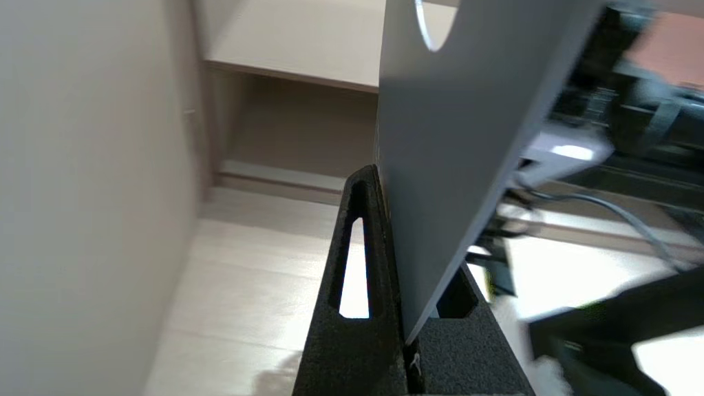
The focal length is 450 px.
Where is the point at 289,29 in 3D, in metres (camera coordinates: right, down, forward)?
(-0.141, -0.375, 0.993)

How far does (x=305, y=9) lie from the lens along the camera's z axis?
105.6cm

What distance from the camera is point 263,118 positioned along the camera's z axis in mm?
1281

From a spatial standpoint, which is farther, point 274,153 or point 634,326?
point 274,153

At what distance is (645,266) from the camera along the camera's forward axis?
119.3 centimetres

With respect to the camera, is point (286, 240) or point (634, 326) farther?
point (286, 240)

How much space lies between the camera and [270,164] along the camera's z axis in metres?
1.18

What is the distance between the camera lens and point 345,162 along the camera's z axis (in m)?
1.24

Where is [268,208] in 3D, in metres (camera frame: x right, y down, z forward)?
(-0.215, 0.025, 1.136)

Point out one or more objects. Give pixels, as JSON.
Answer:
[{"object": "sign", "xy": [473, 106]}]

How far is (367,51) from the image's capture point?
3.244ft

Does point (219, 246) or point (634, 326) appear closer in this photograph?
point (634, 326)

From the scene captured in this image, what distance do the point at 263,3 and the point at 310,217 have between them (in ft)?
1.73

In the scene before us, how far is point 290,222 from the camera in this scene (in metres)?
1.12

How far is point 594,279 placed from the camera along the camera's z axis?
115.3cm

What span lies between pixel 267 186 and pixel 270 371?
46.1cm

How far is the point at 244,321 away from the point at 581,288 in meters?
0.83

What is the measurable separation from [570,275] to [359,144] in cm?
65.2
